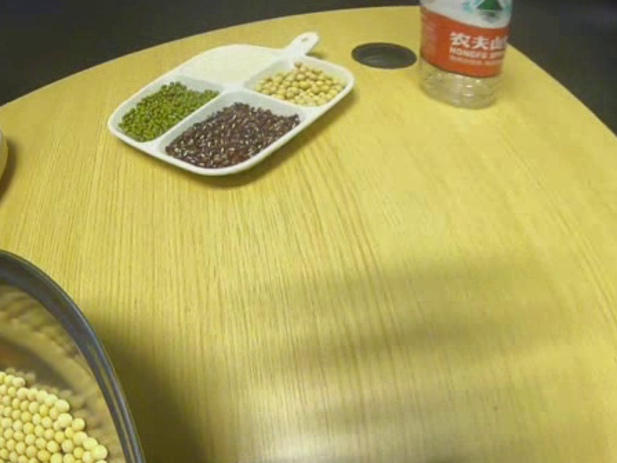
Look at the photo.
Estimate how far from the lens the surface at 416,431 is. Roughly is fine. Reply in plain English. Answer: Looking through the camera, the surface at 416,431 is about 6 in away.
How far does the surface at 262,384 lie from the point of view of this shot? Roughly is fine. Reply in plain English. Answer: In this image, the depth of the surface at 262,384 is roughly 7 in.
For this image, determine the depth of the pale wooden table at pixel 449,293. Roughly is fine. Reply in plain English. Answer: The pale wooden table at pixel 449,293 is at a depth of 8 in.
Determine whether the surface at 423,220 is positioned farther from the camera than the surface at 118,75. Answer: no
